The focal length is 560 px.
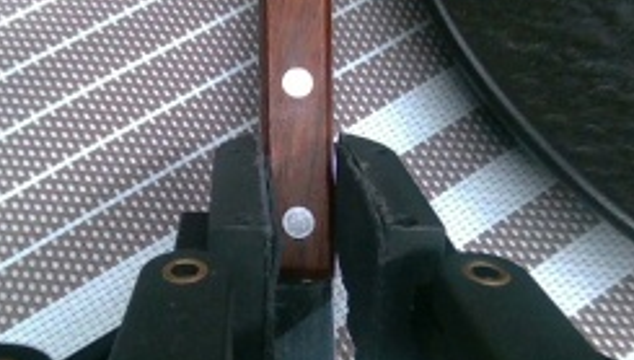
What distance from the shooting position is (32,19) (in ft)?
0.401

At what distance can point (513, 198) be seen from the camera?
125mm

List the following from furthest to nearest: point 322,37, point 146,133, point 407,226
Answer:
point 146,133
point 322,37
point 407,226

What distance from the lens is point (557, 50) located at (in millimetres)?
117

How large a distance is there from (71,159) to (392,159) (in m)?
0.069

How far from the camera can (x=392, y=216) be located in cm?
7.5

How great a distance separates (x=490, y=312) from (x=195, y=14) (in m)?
0.094

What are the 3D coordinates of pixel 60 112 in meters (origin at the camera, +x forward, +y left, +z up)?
(0.118, 0.056, 0.015)

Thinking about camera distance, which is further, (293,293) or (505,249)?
(505,249)

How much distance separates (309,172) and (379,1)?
0.060 m

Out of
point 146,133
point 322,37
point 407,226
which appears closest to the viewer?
point 407,226

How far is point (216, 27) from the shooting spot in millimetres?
127

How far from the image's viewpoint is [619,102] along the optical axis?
0.385ft

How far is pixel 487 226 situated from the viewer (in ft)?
0.404

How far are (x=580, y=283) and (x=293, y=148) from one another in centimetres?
6.9

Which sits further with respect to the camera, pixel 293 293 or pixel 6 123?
pixel 6 123

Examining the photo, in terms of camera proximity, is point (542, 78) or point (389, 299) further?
point (542, 78)

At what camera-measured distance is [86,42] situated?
4.82 inches

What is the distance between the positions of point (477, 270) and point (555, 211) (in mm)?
60

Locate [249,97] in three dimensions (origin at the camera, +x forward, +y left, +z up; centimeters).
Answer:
(12.4, 1.5, 1.9)

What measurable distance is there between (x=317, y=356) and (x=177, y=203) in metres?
0.047

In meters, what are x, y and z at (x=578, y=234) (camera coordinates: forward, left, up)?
(0.125, -0.054, -0.011)

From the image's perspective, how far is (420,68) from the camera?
13.1 centimetres
